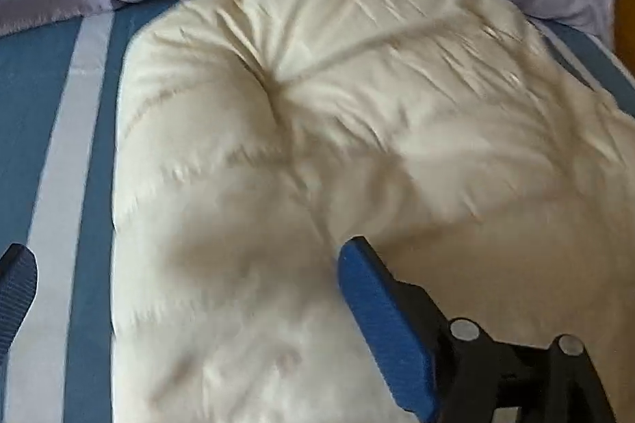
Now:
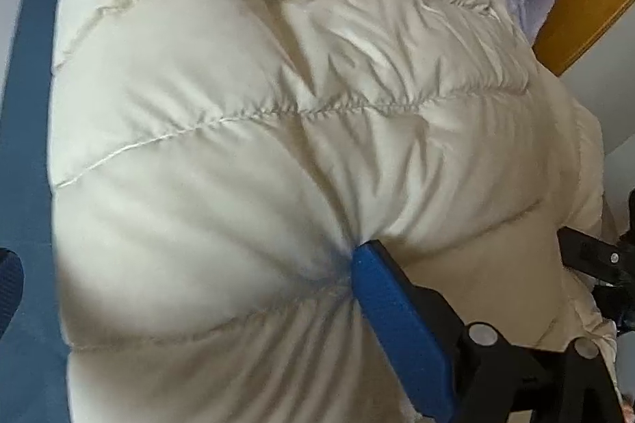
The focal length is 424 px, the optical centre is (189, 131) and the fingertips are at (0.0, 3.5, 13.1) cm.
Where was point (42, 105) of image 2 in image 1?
[110, 174]
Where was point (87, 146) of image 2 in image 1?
[135, 195]
